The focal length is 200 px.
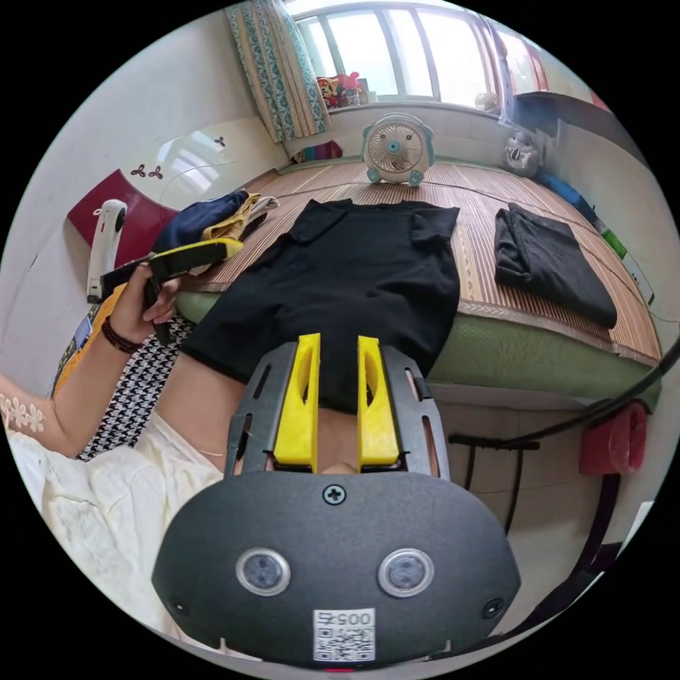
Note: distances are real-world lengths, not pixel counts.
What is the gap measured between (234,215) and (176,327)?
1.447 ft

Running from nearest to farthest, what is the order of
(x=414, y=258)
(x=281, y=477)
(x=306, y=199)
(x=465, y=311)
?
(x=281, y=477) < (x=465, y=311) < (x=414, y=258) < (x=306, y=199)

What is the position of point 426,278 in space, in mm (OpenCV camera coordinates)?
(155, -119, 338)

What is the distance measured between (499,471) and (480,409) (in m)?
0.277

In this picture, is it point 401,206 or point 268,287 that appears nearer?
point 268,287

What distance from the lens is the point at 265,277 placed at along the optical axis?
1.513 feet

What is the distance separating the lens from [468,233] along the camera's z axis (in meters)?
0.433

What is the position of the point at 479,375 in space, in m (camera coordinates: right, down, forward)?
(0.274, 0.065, 0.339)

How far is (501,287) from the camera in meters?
0.324

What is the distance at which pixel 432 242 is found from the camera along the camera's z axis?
0.405m

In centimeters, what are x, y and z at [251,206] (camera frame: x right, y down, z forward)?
(-35.5, -53.4, 62.2)

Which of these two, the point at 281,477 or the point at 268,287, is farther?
the point at 268,287

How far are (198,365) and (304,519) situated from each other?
0.349 metres

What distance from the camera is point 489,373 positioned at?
328 millimetres

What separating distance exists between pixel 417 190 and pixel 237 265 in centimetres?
74.9

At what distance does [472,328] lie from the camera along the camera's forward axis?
0.318 m

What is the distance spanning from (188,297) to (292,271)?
1.373 feet

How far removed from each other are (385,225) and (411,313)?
0.346 meters

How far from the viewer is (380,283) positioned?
356 mm

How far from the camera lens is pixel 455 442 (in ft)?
2.122

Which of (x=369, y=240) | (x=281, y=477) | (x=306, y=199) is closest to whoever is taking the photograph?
(x=281, y=477)

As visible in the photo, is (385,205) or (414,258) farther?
(385,205)

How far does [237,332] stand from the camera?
0.306 m
